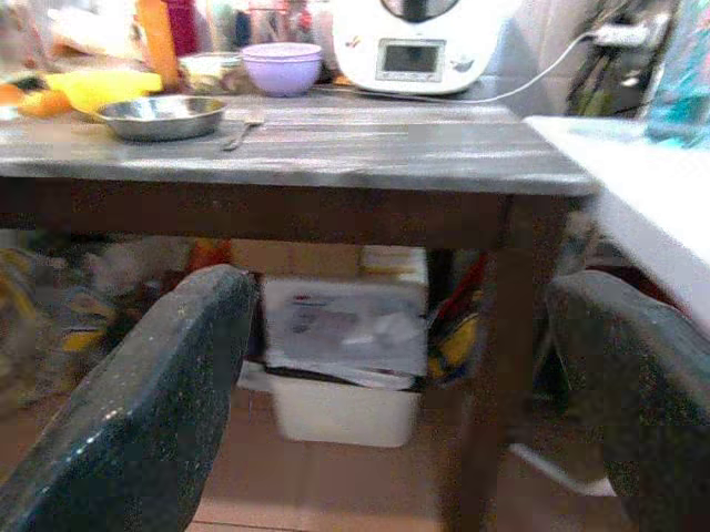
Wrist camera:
Quick sanity check: the point at <364, 137> more than 1000 millimeters out from the camera? (yes/no) Answer: no
Estimate the distance from the camera to the point at <622, 358>. Give it in mm. No need to be exact. Answer: about 73 millimeters
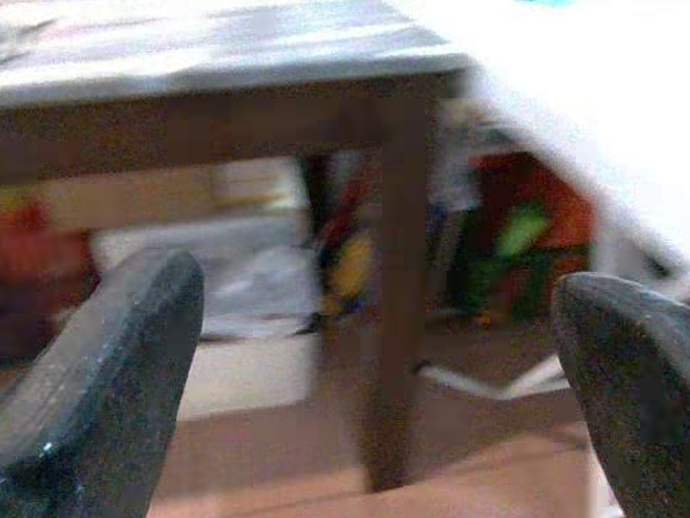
Quick sanity check: the point at <162, 35> more than 1000 millimeters out from the camera? (yes/no) Answer: no
Estimate the distance from the camera to the point at <275, 30>. Give it in mm. No need to be exact. Answer: about 498 millimeters
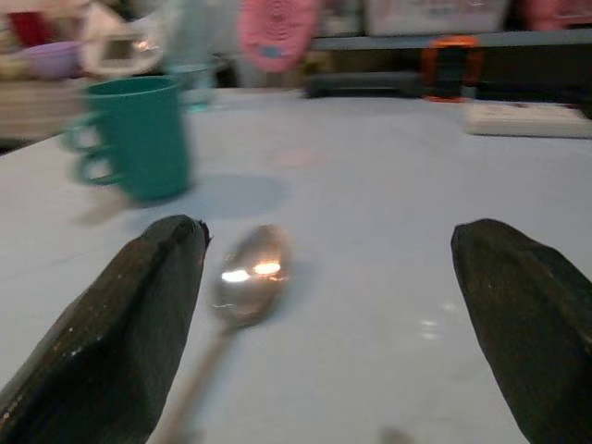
Quick sanity check: the point at <166, 48> more than 1400 millimeters out from the camera? (yes/no) Answer: no
Estimate the distance from the camera to the point at <499, 268>. Give it in mm. No need to be exact. Answer: about 79 millimeters
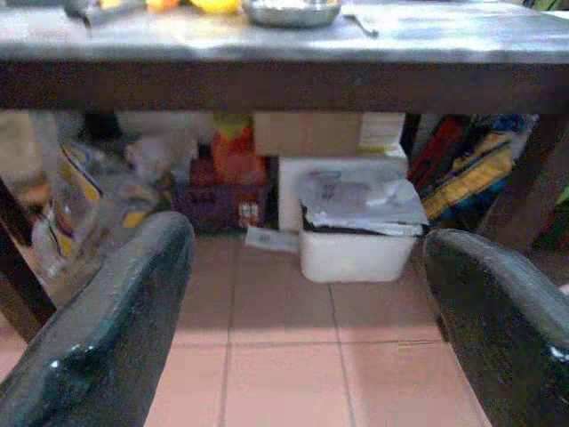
Quick sanity check: the point at <84, 116> more than 2000 millimeters out from the camera? (yes/no) Answer: no
Estimate the distance from the camera to the point at <374, 20>. Give it in mm. No need to be exact. Answer: about 545 millimeters
